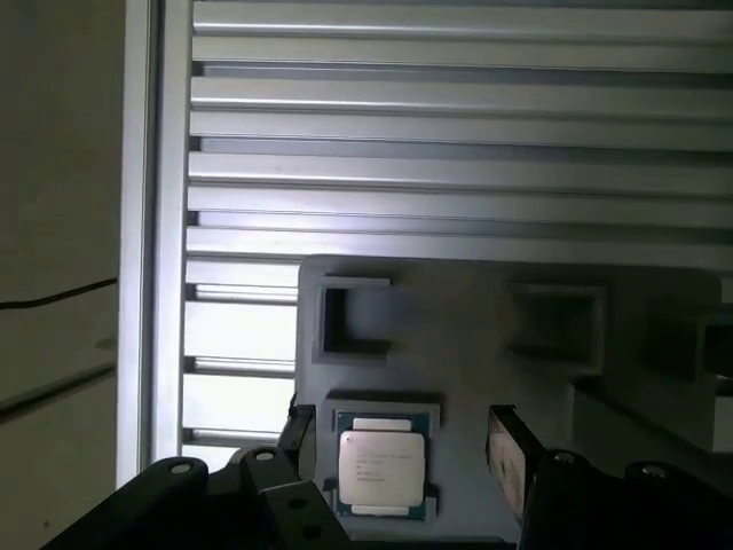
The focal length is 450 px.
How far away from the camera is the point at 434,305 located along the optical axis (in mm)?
234

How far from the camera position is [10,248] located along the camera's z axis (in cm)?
107.3

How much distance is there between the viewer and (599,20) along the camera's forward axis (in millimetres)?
232

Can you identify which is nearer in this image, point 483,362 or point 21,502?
point 483,362

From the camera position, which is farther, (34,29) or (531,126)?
(34,29)

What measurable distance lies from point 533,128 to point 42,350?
1247 millimetres

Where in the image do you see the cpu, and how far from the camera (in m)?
(380, 464), 0.222 m

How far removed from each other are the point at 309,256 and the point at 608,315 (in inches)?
6.21

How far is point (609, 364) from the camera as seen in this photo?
23.1cm

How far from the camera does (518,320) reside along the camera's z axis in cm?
23.2

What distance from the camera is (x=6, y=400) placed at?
1.096 meters

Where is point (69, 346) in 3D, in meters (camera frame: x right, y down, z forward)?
(-0.723, 0.160, 1.085)

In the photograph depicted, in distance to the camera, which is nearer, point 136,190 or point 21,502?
point 136,190

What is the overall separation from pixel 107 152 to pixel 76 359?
50.1 cm

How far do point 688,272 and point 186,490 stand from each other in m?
0.251

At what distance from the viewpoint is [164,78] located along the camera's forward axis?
241mm

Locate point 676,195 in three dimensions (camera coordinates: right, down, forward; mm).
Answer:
(161, -44, 234)

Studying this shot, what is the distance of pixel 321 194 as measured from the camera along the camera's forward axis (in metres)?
0.240
